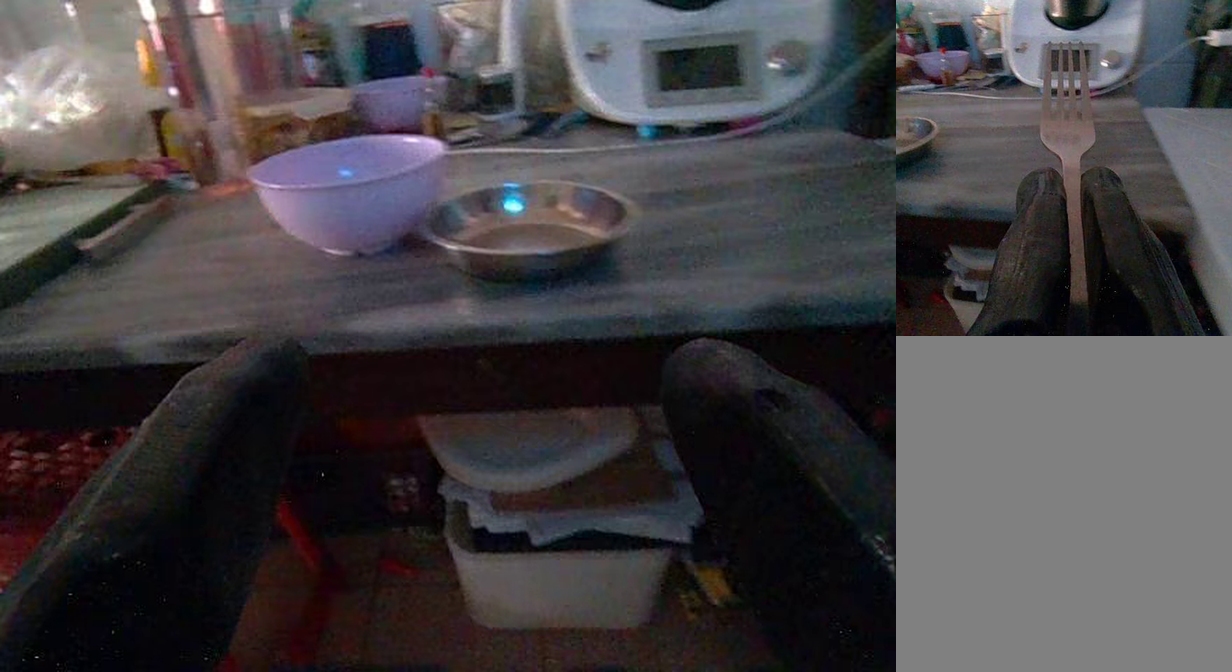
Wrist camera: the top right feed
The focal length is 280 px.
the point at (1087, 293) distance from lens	7 cm
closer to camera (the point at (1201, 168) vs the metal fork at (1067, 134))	the metal fork at (1067, 134)
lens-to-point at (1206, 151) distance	35 cm
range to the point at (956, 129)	41 cm
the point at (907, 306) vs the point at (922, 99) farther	the point at (907, 306)
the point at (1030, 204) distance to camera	7 cm
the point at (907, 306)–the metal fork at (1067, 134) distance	107 cm
